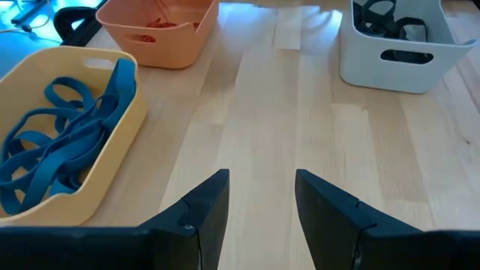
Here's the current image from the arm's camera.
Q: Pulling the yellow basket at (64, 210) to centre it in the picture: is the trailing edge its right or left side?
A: Left.
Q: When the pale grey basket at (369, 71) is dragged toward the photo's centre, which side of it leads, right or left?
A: Left.
